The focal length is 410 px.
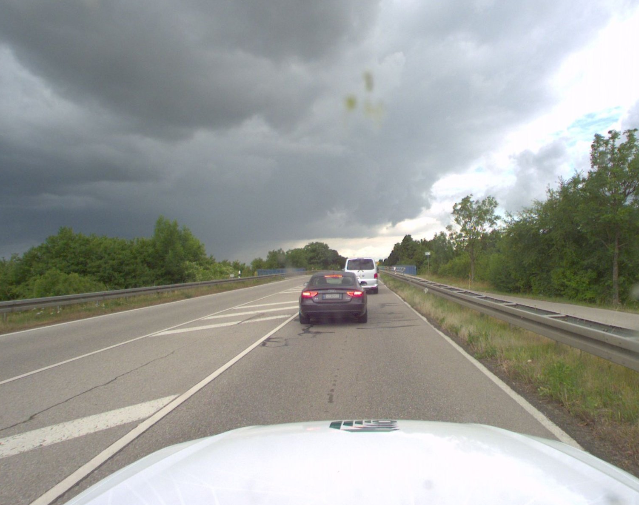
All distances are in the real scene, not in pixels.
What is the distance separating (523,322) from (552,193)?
12009 mm

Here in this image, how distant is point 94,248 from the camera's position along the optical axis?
26.9 m

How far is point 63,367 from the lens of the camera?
692 cm

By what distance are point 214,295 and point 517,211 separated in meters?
16.9

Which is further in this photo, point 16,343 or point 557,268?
point 557,268

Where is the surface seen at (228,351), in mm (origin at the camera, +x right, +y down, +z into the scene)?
(-1616, 1781, 7619)

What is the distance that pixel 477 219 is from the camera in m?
28.7

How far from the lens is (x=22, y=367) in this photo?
6.97 metres

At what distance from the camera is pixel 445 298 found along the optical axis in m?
13.8

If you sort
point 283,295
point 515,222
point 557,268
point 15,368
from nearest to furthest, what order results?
point 15,368
point 557,268
point 515,222
point 283,295

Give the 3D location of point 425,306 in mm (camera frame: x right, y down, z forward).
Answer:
(3498, 1759, 13226)

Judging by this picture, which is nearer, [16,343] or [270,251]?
[16,343]

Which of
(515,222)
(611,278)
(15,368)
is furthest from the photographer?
(515,222)

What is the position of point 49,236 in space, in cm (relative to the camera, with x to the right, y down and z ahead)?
(-1673, -92, 2758)

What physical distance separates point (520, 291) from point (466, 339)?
15.2m

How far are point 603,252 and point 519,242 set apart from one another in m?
5.24

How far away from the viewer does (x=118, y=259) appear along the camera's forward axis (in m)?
26.3

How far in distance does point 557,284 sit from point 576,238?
6.69ft

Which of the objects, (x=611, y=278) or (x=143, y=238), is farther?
(x=143, y=238)

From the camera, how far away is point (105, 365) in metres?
6.96

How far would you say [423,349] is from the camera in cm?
726

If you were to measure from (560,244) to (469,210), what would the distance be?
40.9 ft

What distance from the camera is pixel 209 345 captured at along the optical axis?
8367mm
